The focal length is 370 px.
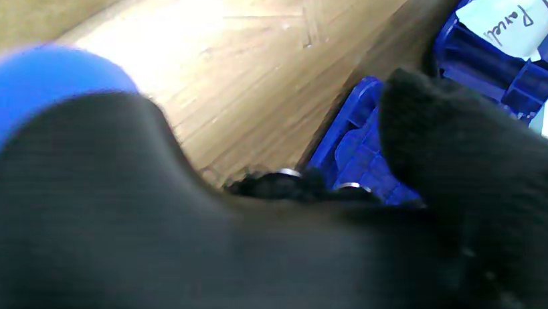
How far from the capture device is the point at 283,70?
247 mm

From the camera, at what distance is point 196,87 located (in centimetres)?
20.1

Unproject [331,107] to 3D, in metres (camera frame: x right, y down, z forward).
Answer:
(0.053, -0.042, 0.330)

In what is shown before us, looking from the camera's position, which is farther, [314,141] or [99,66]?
[314,141]

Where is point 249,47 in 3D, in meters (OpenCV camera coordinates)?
(-0.013, -0.060, 0.213)

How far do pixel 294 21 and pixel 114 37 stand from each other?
11.1cm

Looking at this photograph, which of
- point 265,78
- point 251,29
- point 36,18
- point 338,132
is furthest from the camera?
point 338,132

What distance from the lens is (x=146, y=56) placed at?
6.67 inches

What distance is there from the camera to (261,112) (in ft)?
0.840

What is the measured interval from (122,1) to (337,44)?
0.168 metres

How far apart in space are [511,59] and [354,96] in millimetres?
185

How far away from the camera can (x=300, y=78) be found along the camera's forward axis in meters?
0.267

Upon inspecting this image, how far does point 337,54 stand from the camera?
0.933 feet

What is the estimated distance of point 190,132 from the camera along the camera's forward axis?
0.711ft

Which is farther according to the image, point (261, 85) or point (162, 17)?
point (261, 85)

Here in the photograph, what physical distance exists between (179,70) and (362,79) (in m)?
0.205

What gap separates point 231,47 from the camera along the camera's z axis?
0.203 m

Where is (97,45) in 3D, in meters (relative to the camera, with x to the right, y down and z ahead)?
(-0.068, -0.042, 0.152)

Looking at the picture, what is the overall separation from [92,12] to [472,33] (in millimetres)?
374

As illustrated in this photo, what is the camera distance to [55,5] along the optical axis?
0.439 feet

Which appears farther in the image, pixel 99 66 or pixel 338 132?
pixel 338 132

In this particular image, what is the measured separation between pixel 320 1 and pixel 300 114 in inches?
3.57

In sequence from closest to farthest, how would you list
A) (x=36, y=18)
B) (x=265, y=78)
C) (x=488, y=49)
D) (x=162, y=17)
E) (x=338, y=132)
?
(x=36, y=18), (x=162, y=17), (x=265, y=78), (x=338, y=132), (x=488, y=49)
